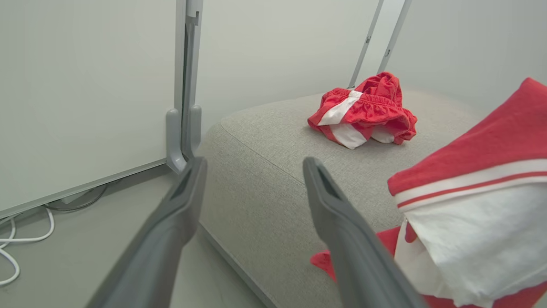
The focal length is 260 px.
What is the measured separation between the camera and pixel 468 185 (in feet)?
0.640

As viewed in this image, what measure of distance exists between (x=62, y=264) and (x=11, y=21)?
0.490 meters

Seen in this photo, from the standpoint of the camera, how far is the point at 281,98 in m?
1.107

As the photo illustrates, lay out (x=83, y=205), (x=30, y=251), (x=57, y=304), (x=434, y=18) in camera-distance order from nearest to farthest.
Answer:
1. (x=57, y=304)
2. (x=30, y=251)
3. (x=83, y=205)
4. (x=434, y=18)

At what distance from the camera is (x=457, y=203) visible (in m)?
0.195

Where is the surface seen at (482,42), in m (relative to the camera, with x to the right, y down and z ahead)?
(0.861, -0.460, 1.044)

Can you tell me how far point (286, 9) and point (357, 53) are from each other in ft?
2.211

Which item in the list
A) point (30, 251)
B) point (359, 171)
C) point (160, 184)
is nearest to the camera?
point (359, 171)

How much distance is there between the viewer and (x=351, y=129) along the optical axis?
42.8 cm

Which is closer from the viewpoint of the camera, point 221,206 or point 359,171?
point 359,171

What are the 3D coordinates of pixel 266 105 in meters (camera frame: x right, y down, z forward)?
(-0.015, -0.114, 0.596)

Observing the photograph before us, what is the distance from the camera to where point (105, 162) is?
0.657 metres

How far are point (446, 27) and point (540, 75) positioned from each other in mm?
396

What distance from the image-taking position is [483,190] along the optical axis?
0.614 ft

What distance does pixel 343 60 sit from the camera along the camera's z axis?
4.334 ft

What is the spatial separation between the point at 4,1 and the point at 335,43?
1125 mm

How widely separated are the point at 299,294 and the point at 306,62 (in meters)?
0.938

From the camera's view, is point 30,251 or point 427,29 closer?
point 30,251

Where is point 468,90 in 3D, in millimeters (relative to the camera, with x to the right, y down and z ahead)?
(855, -278, 1122)

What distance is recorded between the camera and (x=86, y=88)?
0.540m

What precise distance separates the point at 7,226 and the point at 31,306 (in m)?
0.241

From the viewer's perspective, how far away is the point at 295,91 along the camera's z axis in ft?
3.785

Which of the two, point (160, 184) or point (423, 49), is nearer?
point (160, 184)
